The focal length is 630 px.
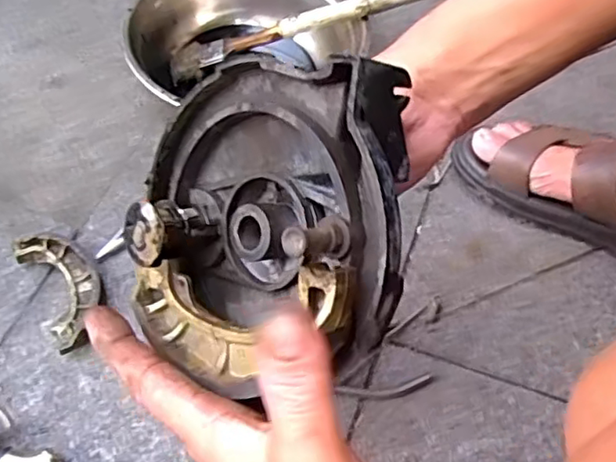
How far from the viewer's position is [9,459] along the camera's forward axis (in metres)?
0.455

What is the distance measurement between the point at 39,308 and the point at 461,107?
0.406m

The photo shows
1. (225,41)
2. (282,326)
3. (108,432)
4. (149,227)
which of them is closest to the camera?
(282,326)

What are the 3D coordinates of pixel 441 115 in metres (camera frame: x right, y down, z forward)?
(0.068, -0.059, 0.324)

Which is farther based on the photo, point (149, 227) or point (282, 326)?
point (149, 227)

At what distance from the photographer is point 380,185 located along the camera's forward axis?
24.1 centimetres

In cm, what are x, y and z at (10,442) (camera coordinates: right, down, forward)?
(-23.3, 16.6, 48.1)

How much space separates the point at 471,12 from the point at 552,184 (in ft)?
0.971

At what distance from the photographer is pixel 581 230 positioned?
59.8cm

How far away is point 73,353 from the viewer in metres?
0.519

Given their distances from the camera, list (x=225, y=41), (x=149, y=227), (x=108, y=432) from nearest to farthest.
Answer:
(x=149, y=227)
(x=108, y=432)
(x=225, y=41)

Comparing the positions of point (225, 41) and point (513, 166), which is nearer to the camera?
point (513, 166)

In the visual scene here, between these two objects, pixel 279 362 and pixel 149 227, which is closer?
pixel 279 362

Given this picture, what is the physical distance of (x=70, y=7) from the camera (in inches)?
29.06

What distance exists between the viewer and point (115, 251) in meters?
0.575

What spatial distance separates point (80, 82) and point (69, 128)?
0.067 meters

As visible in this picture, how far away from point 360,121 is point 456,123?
3.94 inches

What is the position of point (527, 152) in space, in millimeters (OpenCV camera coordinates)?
(203, -73, 592)

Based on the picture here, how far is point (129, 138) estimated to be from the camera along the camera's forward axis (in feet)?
2.156

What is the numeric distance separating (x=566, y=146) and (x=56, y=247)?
0.470 m

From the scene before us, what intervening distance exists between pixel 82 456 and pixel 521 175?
45.2 centimetres

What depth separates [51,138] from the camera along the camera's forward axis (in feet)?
2.107

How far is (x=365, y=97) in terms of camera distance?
24.8 cm
